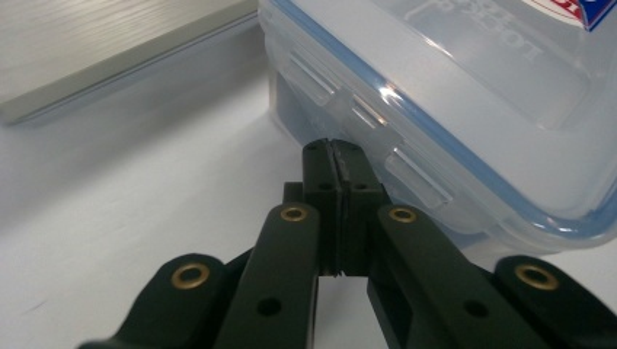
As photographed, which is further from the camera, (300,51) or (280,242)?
(300,51)

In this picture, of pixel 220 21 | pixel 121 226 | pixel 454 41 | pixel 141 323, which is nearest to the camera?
pixel 141 323

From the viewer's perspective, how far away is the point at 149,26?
0.16m

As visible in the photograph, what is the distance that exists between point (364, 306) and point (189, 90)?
5.12 inches

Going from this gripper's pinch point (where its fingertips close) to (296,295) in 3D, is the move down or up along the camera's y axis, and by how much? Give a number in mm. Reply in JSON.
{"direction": "down", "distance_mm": 19}

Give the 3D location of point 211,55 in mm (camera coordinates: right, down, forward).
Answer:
(-53, -65, 171)

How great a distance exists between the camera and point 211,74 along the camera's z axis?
0.543ft

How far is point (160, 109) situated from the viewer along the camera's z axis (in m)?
0.15

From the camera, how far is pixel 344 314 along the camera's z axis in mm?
123

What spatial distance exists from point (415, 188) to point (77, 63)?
6.02 inches

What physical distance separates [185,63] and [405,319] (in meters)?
0.16

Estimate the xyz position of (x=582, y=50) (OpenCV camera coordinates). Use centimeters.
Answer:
(18.1, -8.2, 20.7)

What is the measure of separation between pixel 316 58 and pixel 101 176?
104mm

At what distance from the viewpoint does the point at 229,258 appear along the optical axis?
0.13m

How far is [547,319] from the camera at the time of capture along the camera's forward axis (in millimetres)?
51

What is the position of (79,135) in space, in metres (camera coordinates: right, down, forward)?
(-0.103, -0.017, 0.141)

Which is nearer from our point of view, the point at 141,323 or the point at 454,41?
the point at 141,323

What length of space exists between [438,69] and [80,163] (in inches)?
7.59

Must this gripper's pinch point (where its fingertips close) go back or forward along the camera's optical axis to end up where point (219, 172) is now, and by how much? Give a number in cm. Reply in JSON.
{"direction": "forward", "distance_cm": 3.1}

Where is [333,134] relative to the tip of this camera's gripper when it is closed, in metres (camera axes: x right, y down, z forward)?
(0.000, -0.018, 0.013)

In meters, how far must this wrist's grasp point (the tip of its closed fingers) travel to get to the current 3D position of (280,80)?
0.05

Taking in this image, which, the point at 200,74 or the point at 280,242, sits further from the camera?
the point at 200,74

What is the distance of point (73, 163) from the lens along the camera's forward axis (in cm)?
13.5

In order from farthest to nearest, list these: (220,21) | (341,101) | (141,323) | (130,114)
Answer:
(220,21) → (130,114) → (341,101) → (141,323)

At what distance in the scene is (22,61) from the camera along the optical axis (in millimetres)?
137

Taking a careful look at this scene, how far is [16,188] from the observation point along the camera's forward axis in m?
0.13

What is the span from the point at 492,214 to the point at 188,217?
11.0 cm
